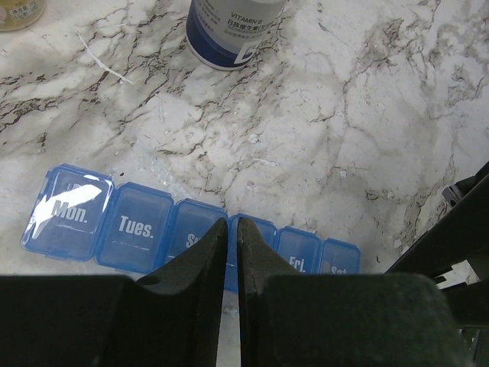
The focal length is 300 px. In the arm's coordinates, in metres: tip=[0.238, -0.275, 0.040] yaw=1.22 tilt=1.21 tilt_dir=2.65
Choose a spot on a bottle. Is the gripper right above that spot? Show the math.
Bottle: pixel (19, 14)
Going straight down, the gripper lands at: (224, 229)
Gap right in the picture ≈ -0.114 m
Gap up in the picture ≈ 0.107 m
Picture right, in the arm's axes = (cos(yaw), sin(yaw)) = (cos(1.22), sin(1.22)) = (0.344, 0.939)
Picture up, in the arm's axes = (-sin(yaw), cos(yaw)) = (-0.939, 0.344)
Move = gap right · picture right + gap up · picture up = -0.114 · (0.344, 0.939) + 0.107 · (-0.939, 0.344) = (-0.140, -0.070) m
New position = tip + move = (0.238, -0.275) + (-0.140, -0.070) = (0.098, -0.345) m
Distance to move = √((-0.140)² + (-0.070)²) = 0.157 m
Lined up (within 0.02 m)? 0.157 ≥ 0.02, so no
